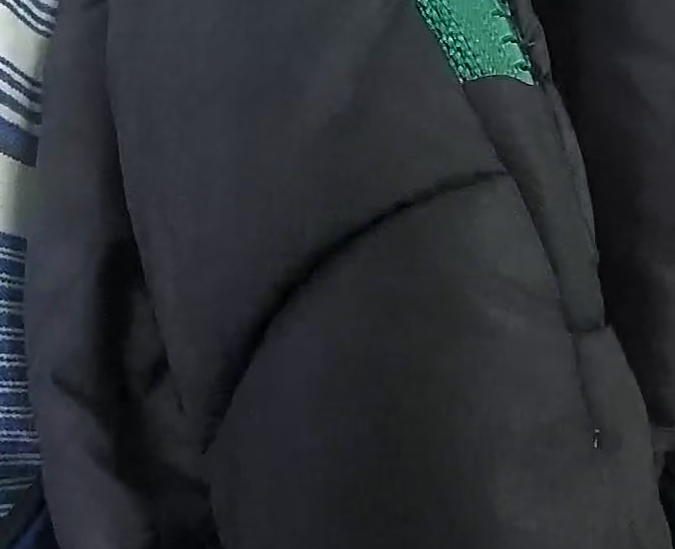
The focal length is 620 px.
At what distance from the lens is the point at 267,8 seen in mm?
73

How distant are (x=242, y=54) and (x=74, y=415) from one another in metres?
0.058

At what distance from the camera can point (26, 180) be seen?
0.109 metres

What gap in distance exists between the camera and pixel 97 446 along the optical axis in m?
0.086

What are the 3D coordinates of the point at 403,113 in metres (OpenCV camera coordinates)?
(0.007, -0.018, 0.069)

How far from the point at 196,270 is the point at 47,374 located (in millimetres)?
33

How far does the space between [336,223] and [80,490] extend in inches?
2.21

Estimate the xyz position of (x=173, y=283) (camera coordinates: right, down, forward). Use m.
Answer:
(-0.021, 0.001, 0.079)

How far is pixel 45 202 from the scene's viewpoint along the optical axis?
9.2cm

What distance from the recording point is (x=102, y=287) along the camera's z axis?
3.51 inches

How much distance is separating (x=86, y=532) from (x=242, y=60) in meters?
0.071

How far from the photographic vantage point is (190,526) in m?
0.087

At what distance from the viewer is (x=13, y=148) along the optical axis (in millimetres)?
108

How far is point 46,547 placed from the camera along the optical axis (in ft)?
0.276

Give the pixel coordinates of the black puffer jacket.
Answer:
(370, 240)

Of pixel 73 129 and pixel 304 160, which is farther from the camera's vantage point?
pixel 73 129
